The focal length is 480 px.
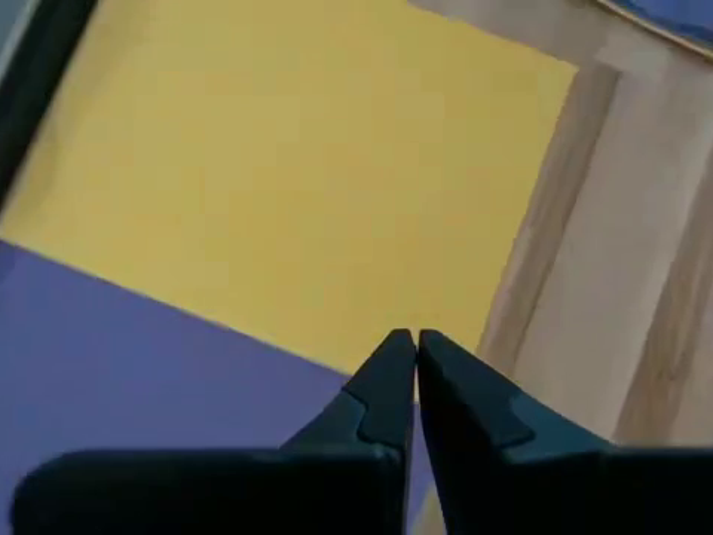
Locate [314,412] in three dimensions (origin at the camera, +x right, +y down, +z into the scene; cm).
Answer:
(-2.5, 8.7, 29.0)

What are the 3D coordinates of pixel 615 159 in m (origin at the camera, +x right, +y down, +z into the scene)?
(0.165, -0.069, 0.299)

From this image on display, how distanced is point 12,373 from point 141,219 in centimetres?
12.2

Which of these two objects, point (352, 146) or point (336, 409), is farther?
point (352, 146)

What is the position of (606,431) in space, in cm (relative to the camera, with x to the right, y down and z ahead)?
(15.2, 10.0, 28.4)

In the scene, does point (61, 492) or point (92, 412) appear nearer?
point (61, 492)

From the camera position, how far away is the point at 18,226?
30.7 centimetres

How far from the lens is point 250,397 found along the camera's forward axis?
292 millimetres

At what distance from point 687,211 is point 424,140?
0.172 m

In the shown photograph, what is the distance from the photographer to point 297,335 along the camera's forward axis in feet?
0.965

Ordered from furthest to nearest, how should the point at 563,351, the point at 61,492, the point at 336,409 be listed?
the point at 563,351, the point at 336,409, the point at 61,492

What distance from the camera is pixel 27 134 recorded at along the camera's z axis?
31.2 cm

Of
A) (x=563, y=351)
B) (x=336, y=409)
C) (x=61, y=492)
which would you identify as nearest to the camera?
(x=61, y=492)

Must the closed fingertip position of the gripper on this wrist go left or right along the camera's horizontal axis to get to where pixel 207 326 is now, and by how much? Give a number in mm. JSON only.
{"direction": "left", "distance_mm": 105}

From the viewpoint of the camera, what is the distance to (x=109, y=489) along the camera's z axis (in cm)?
3.6

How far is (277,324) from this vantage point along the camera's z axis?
29.5cm

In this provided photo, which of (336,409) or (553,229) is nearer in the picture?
(336,409)

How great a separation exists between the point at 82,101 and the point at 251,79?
0.109 m

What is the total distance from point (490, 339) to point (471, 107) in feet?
0.481

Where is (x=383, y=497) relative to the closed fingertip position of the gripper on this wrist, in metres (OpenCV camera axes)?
(-0.012, -0.003, -0.073)

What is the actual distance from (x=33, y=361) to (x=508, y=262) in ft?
0.980

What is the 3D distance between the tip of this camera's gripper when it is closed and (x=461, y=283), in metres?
0.192

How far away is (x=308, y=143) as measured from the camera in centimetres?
30.5

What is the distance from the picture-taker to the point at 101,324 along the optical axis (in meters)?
0.299

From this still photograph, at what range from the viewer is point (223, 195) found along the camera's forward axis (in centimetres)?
30.4

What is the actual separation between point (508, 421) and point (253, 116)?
284 mm

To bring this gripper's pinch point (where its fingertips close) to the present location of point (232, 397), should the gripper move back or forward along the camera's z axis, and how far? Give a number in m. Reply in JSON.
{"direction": "forward", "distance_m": 0.183}
